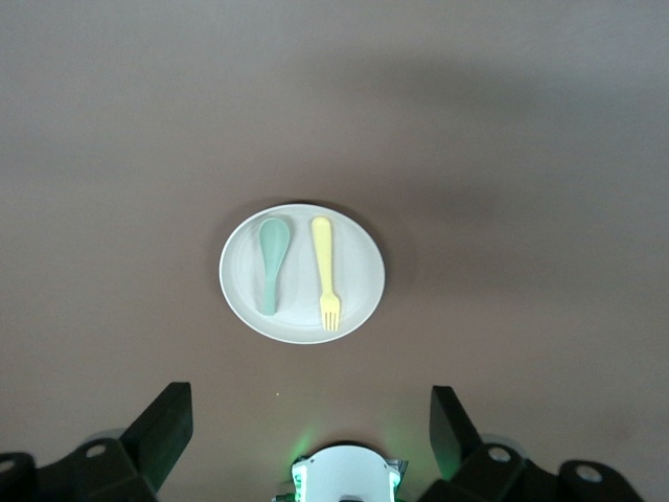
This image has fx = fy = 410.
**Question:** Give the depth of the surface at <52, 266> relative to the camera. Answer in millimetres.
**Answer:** 506 mm.

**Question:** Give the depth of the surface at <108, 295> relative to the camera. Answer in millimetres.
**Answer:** 529 mm.

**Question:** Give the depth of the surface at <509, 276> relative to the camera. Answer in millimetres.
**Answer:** 514 mm.

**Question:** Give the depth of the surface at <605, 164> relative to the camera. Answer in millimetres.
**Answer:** 443 mm.

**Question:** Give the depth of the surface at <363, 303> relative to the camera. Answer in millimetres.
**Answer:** 525 mm.

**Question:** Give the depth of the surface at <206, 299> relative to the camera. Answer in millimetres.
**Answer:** 533 mm.

